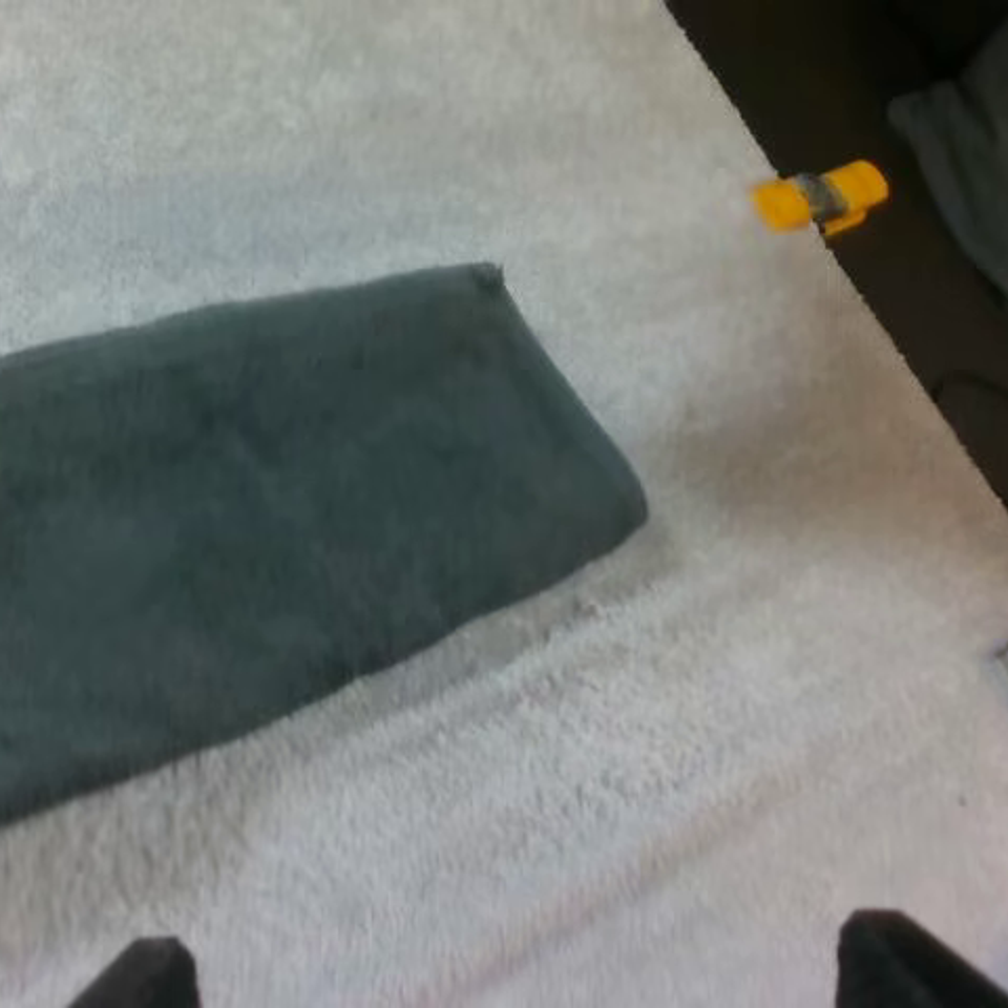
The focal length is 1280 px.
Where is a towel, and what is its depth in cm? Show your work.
Position in the image: (190, 536)
Endpoints: (128, 330), (271, 718)
Size in pixels = √((271 - 128)² + (718 - 330)²) = 414 px
Real size ≈ 12.0 cm
Distance = focal length · real size / size in pixels = 1280 · 12.0 / 414 = 37.1 cm
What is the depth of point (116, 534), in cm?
34.5
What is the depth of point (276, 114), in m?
0.449
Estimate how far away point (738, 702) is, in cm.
44.7
